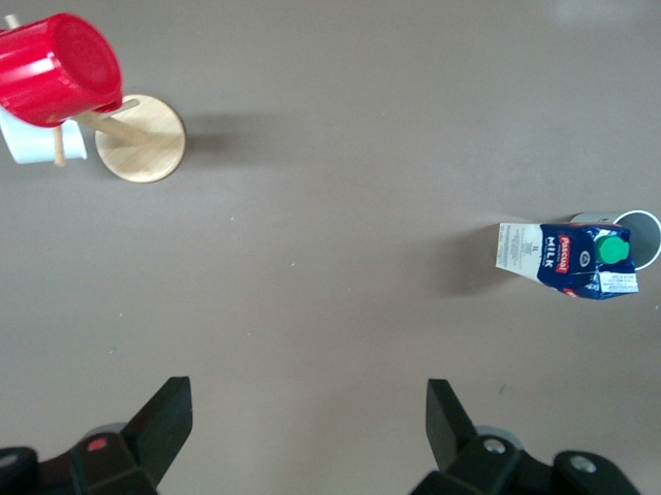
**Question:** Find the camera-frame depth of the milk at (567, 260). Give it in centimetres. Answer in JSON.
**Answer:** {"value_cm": 47.6}

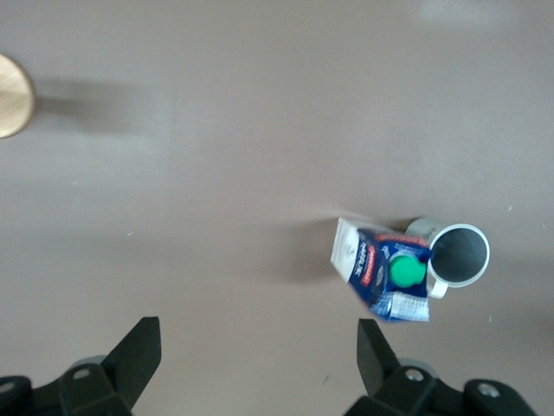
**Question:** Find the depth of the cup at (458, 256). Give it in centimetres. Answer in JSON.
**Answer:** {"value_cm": 49.8}

